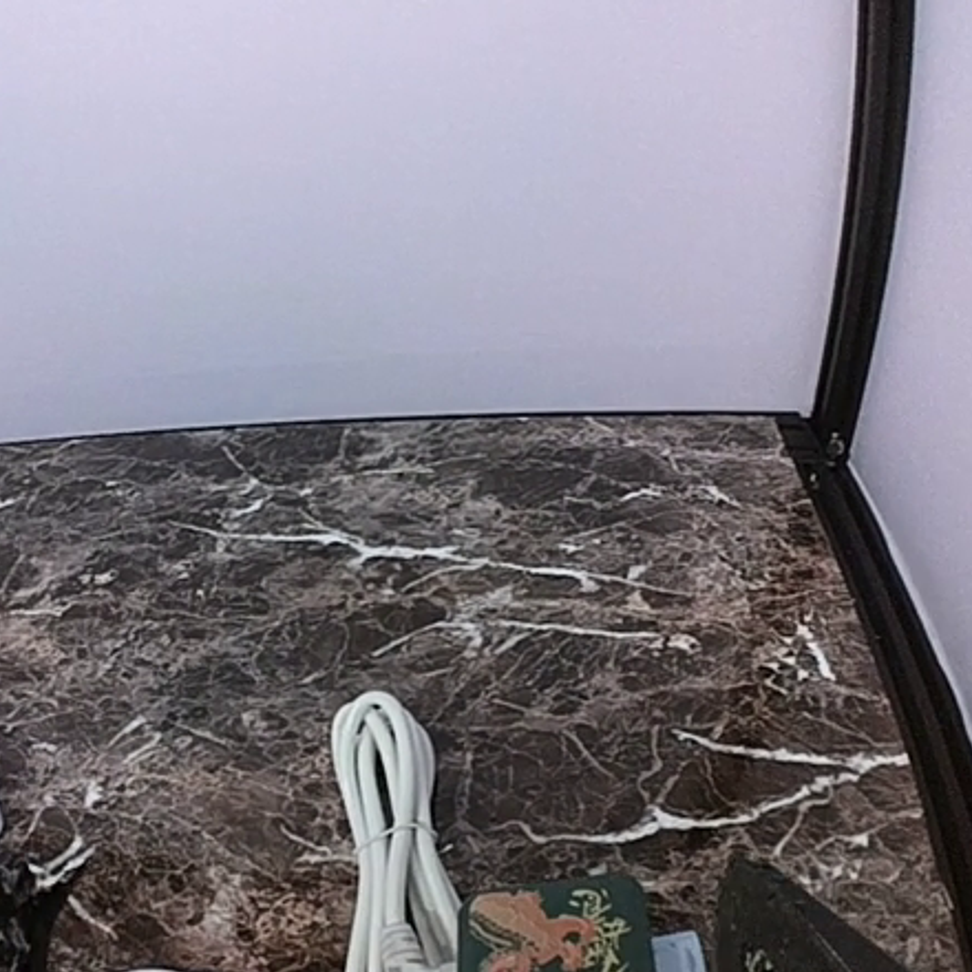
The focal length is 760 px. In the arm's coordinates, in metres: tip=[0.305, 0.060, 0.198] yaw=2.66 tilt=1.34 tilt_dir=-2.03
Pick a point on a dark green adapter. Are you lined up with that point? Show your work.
Dark green adapter: at (555, 968)
Where the gripper would land if it went straight down: below the image
Offset right in the image ~ 0.030 m
Offset up in the image ~ 0.026 m
Image right, in the arm's axes = (cos(yaw), sin(yaw)) = (cos(2.66), sin(2.66)) = (-0.886, 0.463)
Image up, in the arm's axes = (-sin(yaw), cos(yaw)) = (-0.463, -0.886)
Move = offset right * image right + offset up * image up = 0.030 * (-0.886, 0.463) + 0.026 * (-0.463, -0.886) = (-0.039, -0.009) m
New position = tip + move = (0.305, 0.060) + (-0.039, -0.009) = (0.266, 0.051) m
Length of the move = sqrt((-0.039)**2 + (-0.009)**2) = 0.040 m
Lined up (within 0.02 m)? 0.040 >= 0.02, so no
